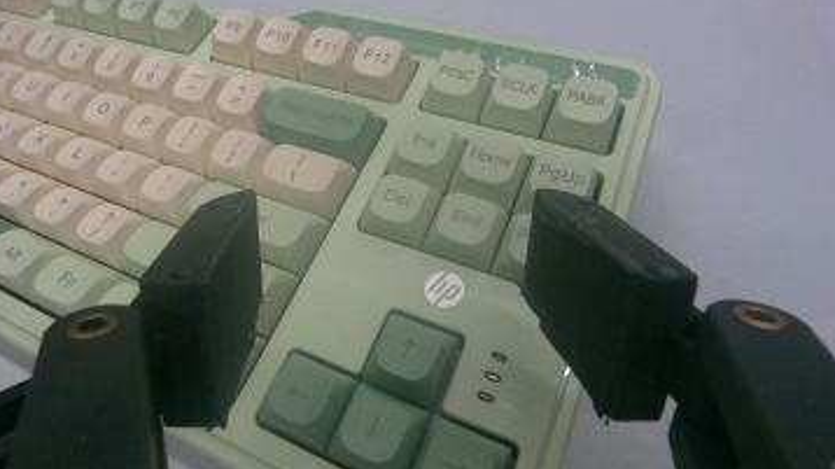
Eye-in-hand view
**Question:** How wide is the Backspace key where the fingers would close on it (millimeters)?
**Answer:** 17 mm

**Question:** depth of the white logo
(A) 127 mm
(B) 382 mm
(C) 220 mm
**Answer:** (A) 127 mm

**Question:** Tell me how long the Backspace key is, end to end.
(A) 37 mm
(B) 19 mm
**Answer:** (A) 37 mm

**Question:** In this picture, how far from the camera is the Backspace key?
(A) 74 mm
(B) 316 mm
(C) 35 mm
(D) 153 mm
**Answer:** (D) 153 mm

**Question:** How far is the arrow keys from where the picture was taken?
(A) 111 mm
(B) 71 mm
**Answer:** (A) 111 mm

